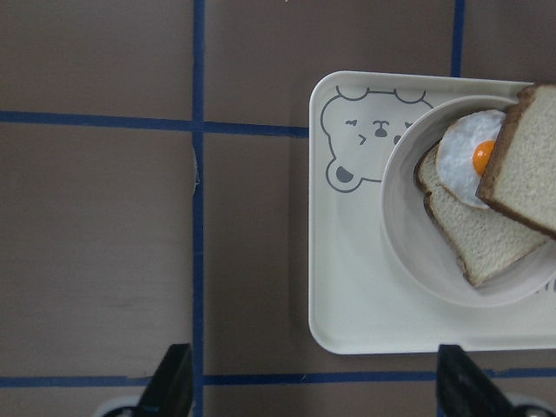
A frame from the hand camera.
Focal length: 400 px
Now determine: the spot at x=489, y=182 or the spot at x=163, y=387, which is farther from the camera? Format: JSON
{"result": "spot at x=489, y=182"}

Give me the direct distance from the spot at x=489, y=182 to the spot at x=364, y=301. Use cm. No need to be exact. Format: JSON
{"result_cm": 16}

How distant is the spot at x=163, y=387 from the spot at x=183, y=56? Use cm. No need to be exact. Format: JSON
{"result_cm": 34}

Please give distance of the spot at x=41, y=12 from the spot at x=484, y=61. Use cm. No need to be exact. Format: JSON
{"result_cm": 43}

